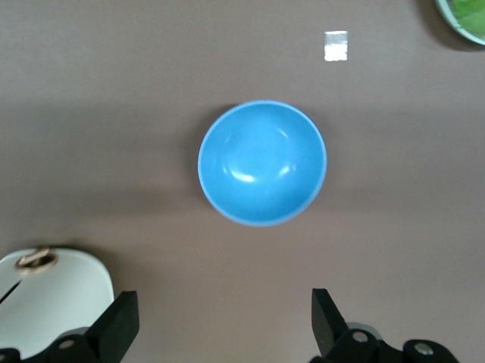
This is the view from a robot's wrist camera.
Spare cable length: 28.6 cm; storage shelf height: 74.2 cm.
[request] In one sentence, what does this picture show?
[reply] It shows an overhead view of a shiny blue bowl on a grey-brown surface, with black gripper fingers at the bottom and parts of other objects near the edges.
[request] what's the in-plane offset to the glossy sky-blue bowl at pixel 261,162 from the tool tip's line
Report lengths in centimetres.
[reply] Correction is 3.0 cm to the right and 7.2 cm up.
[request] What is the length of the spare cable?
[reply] 28.6 cm
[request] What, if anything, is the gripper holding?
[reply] Nothing
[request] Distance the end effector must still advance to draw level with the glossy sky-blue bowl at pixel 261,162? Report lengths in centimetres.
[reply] 19.3 cm.
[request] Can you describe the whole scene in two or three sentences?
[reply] A glossy blue bowl sits near the middle of a plain grey-brown surface, seen from above. A round white object with a dark line and a small brownish ring-shaped part is at the lower left, and part of a green item with a pale rim shows in the top right corner. Two black gripper fingers reach in from the bottom edge, and a small shiny silvery patch lies on the surface near the top.
